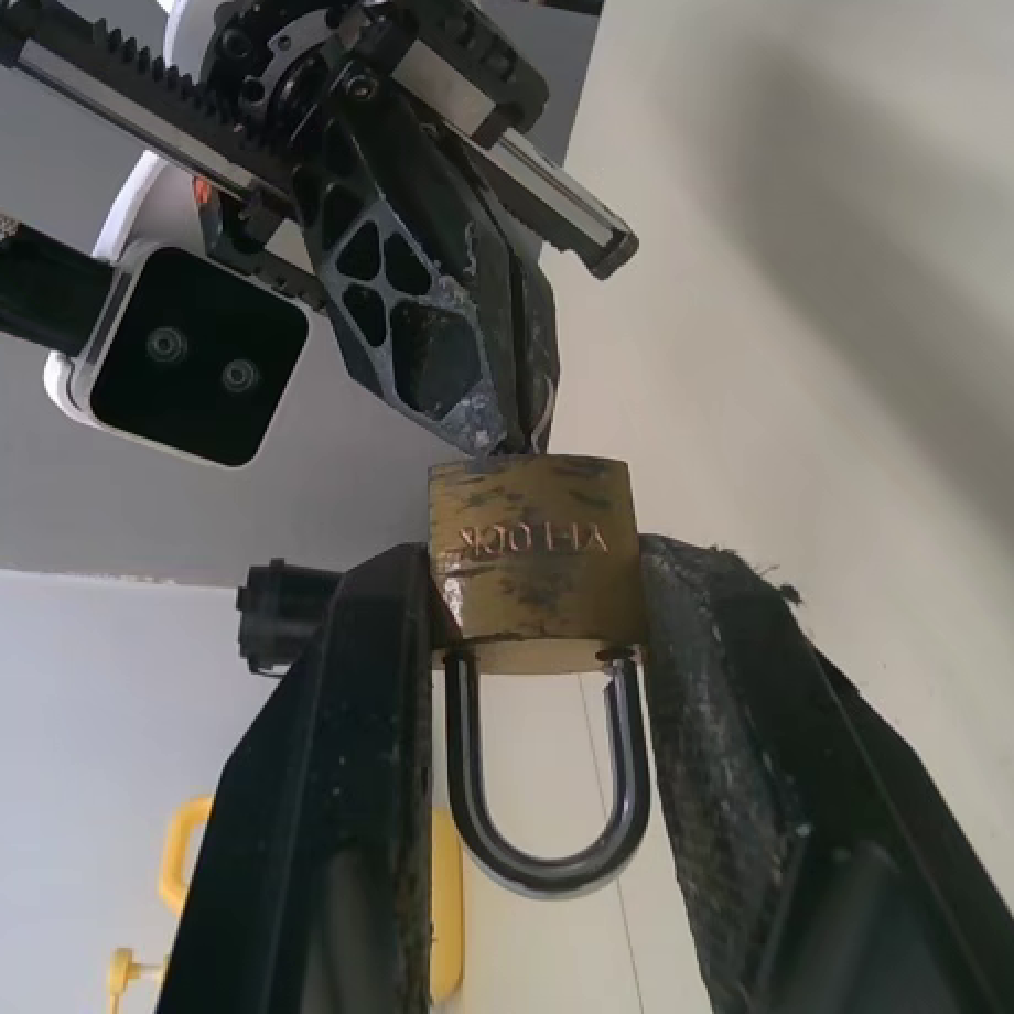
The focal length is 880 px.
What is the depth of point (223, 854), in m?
0.060
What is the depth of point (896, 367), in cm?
21.8
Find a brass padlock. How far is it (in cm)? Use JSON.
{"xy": [534, 538], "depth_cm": 9.4}
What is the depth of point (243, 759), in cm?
6.7
